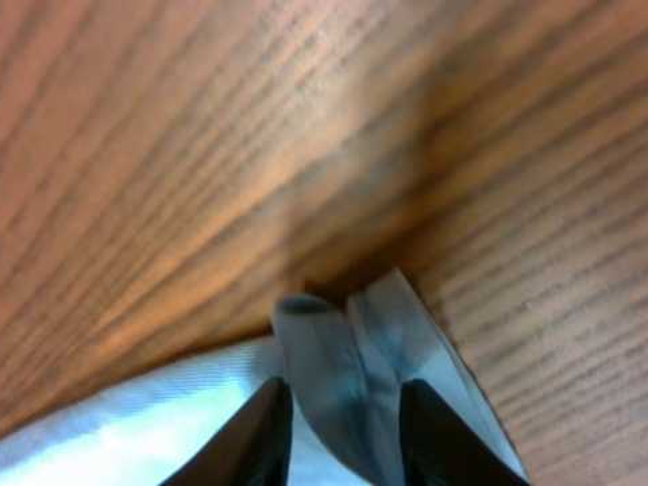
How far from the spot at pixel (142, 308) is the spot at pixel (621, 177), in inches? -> About 5.0 inches
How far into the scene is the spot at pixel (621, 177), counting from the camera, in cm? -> About 9.2 centimeters
